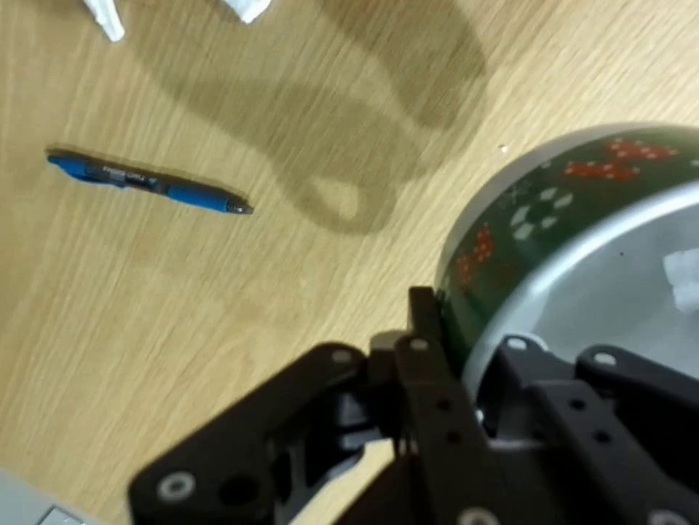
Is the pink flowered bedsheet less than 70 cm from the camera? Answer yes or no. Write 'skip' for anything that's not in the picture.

skip

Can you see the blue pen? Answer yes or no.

yes

